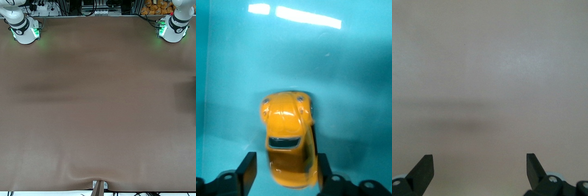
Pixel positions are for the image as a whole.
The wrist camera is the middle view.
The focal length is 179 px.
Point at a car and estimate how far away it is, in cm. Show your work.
Pixel: (287, 140)
Edges: (283, 92), (296, 188)
Apparent size = √((296 − 283)² + (188 − 92)²) = 97 px
True size ≈ 8.7 cm
Depth = focal length × true size / apparent size = 179 × 8.7 / 97 = 16.1 cm
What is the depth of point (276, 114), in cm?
14.9
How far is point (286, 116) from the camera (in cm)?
14.7
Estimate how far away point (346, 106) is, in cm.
17.0
